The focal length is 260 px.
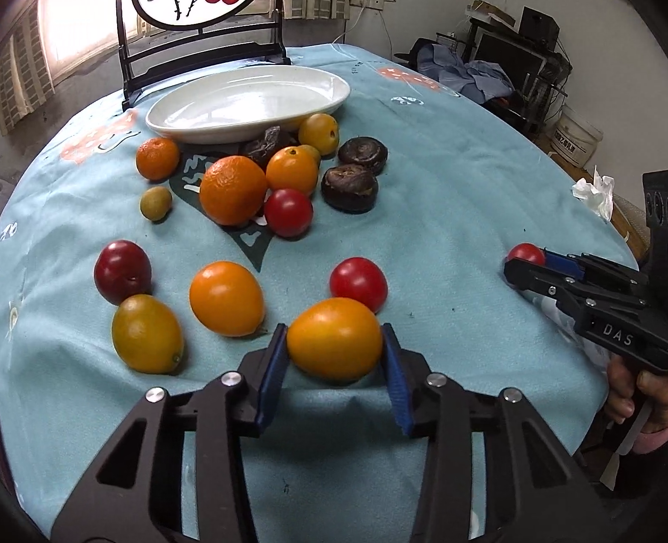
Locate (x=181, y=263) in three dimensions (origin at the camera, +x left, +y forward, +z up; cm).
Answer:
(9.7, 14.7, 0.5)

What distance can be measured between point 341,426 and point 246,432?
0.136 ft

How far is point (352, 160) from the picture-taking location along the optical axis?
20.0cm

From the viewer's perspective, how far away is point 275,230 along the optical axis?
6.22 inches

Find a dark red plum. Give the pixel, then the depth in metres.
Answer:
[122, 270], 0.110 metres

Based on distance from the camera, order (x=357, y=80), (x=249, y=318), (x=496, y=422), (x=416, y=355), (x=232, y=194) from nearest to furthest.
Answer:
(x=496, y=422), (x=416, y=355), (x=249, y=318), (x=232, y=194), (x=357, y=80)

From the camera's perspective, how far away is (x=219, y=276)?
11.2 centimetres

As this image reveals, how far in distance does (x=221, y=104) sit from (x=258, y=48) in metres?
0.293

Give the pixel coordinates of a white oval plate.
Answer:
(248, 103)

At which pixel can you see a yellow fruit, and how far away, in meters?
(147, 334), 0.092 meters

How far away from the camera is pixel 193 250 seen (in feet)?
0.501

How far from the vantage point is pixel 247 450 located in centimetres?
9.2

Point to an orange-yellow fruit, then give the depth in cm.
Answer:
[334, 337], 10.0 cm

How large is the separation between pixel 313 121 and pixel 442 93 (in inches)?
13.61

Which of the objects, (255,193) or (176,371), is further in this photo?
(255,193)

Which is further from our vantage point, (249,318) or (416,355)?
(249,318)

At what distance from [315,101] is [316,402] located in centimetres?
32.7

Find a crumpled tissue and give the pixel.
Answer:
(594,196)

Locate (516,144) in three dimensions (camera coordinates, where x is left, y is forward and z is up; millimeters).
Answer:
(-290, 304, 197)

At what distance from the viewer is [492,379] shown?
0.101 metres

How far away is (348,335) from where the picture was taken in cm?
10.0

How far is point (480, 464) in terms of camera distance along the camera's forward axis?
84 mm
